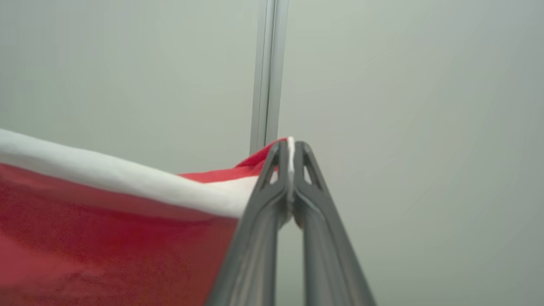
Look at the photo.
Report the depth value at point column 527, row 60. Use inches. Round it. 18
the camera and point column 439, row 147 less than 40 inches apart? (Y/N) Y
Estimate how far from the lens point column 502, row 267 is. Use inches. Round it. 21
